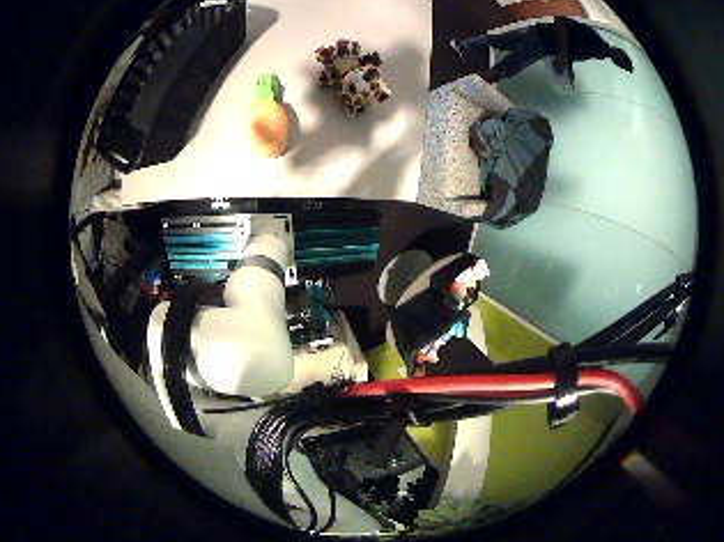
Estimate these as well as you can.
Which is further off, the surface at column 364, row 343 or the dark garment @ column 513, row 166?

The surface at column 364, row 343.

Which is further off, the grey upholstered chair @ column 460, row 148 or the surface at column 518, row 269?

The surface at column 518, row 269.

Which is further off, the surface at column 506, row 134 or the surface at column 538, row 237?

The surface at column 538, row 237.

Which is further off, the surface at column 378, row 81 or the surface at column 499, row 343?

The surface at column 499, row 343.

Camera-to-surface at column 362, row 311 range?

163.9 cm.

